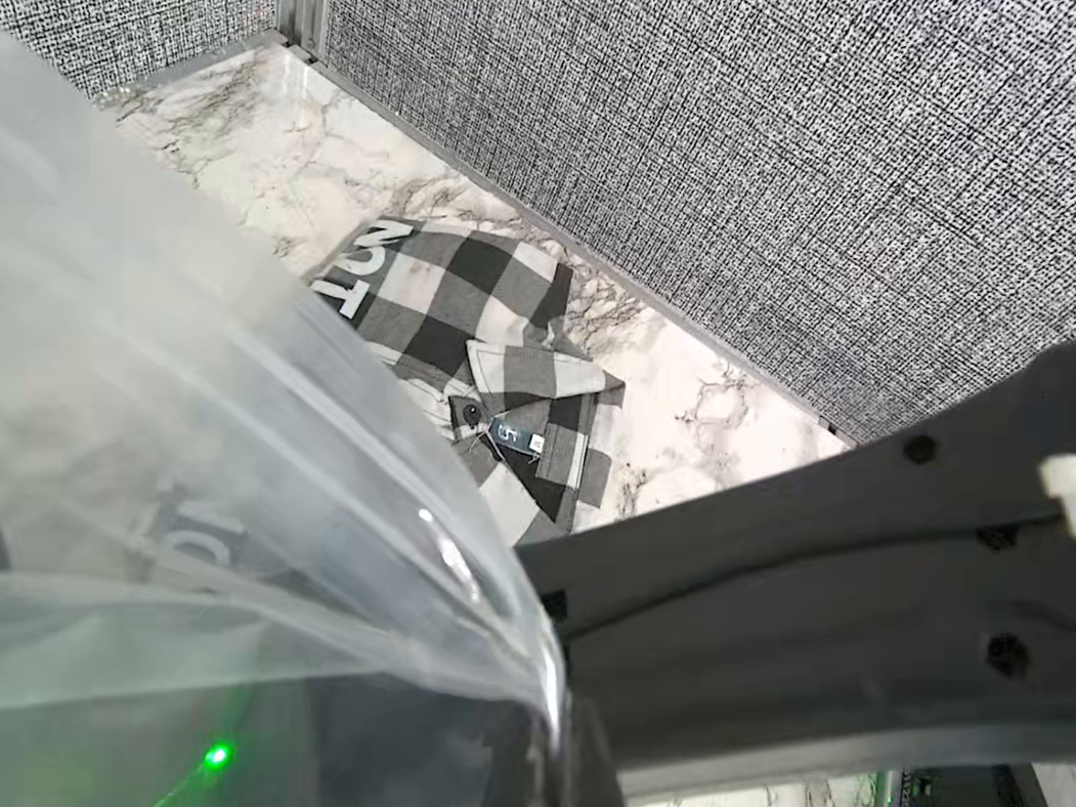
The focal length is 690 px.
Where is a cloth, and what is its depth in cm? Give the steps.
Pixel: (452, 296)
Opposite edges: (394, 218), (604, 488)
Apparent size = √((604 - 394)² + (488 - 218)²) = 342 px
Physical size ≈ 24.2 cm
Depth = focal length · physical size / apparent size = 690 · 24.2 / 342 = 48.8 cm
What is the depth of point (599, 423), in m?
0.49
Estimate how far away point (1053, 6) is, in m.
0.43
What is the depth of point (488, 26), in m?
0.61
